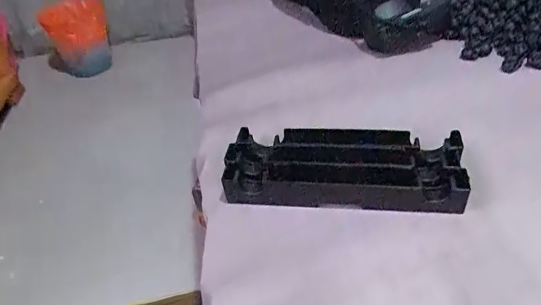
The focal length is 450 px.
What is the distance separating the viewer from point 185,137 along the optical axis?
0.861m

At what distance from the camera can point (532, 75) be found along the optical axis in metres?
0.509

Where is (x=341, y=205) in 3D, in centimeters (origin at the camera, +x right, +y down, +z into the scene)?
(6.0, 4.4, 38.1)

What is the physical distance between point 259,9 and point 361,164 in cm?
46.5

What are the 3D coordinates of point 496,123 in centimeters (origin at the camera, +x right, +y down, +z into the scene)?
(24.9, -3.2, 50.1)

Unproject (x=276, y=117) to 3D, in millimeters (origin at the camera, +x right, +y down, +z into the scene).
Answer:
(7, -40, 519)

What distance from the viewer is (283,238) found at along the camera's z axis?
1.192 ft

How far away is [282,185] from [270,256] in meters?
0.070

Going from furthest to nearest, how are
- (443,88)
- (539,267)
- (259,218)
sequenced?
(443,88), (259,218), (539,267)

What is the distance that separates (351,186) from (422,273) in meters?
0.089

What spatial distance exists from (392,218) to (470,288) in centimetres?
7.9

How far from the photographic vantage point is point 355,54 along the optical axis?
0.590 metres

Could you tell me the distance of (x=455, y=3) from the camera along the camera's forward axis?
589mm

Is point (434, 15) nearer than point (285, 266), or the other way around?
point (285, 266)

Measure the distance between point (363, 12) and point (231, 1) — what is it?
0.878ft

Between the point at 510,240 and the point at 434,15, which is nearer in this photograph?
the point at 510,240

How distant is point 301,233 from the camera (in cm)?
36.3

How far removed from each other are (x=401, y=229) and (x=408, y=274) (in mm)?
42

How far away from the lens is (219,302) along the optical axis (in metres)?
0.324

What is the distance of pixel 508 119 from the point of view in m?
0.498

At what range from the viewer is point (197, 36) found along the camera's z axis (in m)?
0.714

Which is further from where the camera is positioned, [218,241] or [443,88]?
[443,88]

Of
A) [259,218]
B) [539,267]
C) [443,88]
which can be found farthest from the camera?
[443,88]
